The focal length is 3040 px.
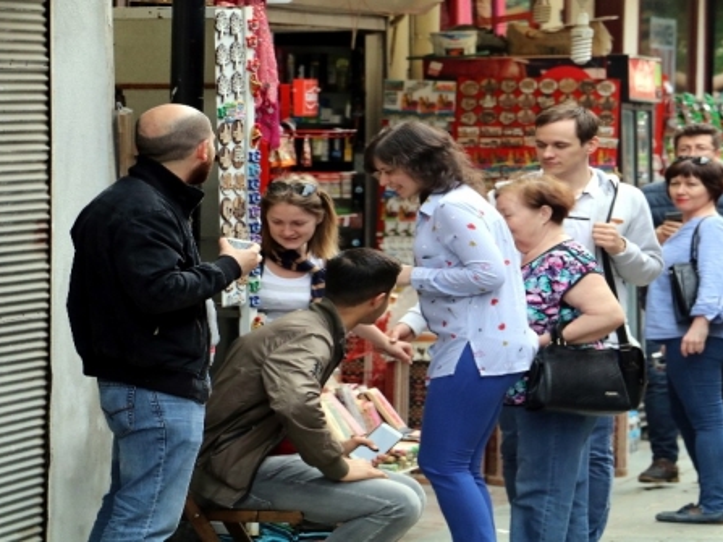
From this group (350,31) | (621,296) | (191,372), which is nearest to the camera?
(191,372)

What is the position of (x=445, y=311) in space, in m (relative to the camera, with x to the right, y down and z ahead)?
(0.29, 0.14, 10.50)

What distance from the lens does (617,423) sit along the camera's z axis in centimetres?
1619

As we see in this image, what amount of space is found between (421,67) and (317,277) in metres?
6.40

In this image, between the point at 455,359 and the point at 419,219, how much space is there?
1.92ft

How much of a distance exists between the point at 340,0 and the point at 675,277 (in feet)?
10.0

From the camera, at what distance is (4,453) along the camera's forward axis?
34.9 feet

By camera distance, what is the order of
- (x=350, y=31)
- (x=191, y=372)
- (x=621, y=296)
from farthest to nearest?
(x=350, y=31) > (x=621, y=296) > (x=191, y=372)

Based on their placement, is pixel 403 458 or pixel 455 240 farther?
pixel 403 458

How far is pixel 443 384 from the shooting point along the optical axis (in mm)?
10379

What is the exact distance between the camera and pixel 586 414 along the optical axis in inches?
417

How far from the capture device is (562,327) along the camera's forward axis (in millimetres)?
10737

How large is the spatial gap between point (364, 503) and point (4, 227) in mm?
1603

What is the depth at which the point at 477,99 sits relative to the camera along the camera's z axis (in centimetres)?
1810

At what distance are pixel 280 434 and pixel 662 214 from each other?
680 cm

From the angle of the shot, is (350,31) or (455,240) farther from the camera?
(350,31)

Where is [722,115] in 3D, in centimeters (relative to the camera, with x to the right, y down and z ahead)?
(270, -116, 2276)

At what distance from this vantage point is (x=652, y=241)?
1226 centimetres

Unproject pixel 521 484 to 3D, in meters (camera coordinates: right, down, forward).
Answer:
(0.56, 0.74, 10.56)

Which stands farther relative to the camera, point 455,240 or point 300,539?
point 300,539

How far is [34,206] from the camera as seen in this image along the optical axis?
1086 centimetres

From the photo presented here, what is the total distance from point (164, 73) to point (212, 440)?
274 centimetres

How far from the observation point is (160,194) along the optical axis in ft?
29.9
